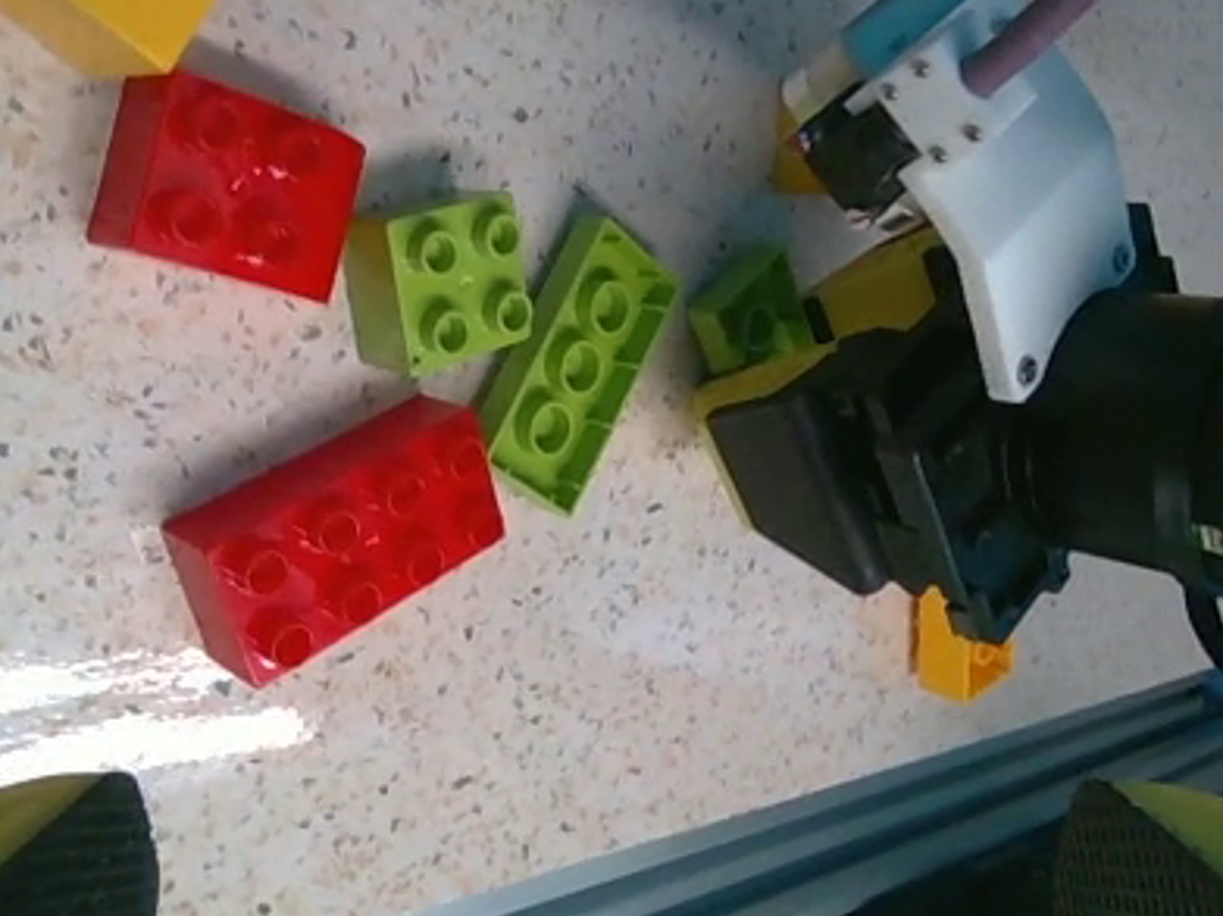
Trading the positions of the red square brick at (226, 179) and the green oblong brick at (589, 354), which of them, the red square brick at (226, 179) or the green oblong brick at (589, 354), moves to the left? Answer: the green oblong brick
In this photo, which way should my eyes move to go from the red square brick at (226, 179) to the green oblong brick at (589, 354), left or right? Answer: right
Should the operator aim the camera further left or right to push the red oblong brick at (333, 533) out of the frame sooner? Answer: right
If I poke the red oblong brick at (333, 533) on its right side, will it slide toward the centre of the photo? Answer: no
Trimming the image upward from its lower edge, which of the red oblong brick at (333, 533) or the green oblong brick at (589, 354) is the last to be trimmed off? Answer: the green oblong brick
